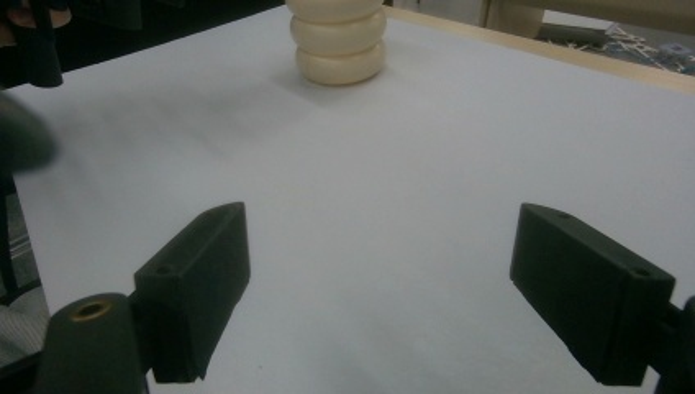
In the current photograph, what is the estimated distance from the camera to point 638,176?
0.257 metres

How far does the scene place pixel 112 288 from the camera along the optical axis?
0.220 metres

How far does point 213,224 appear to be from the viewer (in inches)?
3.38

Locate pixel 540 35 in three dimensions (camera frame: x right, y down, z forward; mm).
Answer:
(1140, -955, 2072)

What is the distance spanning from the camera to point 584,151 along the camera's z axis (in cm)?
28.2

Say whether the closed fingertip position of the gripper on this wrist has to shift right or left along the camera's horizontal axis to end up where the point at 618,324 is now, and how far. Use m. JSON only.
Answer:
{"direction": "right", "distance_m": 0.043}

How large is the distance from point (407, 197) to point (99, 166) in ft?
0.881

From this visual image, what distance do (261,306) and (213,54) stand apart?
0.386m

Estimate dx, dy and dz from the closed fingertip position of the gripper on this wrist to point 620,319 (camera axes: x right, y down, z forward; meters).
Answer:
(0.043, 0.015, -0.045)

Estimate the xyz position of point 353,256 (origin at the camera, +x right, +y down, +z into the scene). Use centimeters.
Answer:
(0.5, 3.7, 22.5)

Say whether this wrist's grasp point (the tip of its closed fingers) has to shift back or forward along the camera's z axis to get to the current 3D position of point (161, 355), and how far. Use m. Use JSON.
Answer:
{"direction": "back", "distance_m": 0.044}

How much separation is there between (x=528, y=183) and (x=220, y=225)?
0.793 feet

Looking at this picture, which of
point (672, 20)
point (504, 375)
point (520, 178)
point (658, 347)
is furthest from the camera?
point (672, 20)

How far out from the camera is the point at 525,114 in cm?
32.5

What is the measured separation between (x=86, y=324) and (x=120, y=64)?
0.524 meters

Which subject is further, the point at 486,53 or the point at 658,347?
the point at 486,53

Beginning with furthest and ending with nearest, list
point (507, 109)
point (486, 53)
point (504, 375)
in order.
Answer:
point (486, 53) > point (507, 109) > point (504, 375)

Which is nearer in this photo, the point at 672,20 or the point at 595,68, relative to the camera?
the point at 595,68

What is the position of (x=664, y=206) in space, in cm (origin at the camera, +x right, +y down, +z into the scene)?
(21.3, 0.5, 23.5)

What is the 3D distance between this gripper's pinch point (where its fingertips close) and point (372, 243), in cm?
12.1

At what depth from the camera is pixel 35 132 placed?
360 millimetres

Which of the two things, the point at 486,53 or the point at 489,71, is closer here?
the point at 489,71

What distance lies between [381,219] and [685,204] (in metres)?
0.203

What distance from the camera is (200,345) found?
0.235 feet

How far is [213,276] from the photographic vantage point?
0.078m

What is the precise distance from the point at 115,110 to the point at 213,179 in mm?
187

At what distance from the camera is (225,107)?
37.0 centimetres
